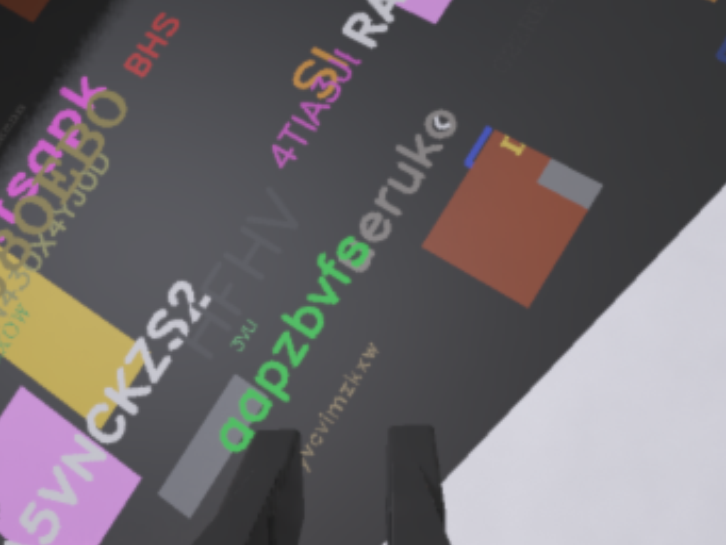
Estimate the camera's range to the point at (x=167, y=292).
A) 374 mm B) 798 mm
A)
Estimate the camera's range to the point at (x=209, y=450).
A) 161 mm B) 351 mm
B)
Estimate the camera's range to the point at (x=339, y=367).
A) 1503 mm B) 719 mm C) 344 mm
C)
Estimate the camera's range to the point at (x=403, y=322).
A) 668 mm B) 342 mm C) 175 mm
B)
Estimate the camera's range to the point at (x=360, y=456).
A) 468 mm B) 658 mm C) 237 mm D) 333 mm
D)
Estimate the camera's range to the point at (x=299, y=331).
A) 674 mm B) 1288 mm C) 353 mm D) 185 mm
C)
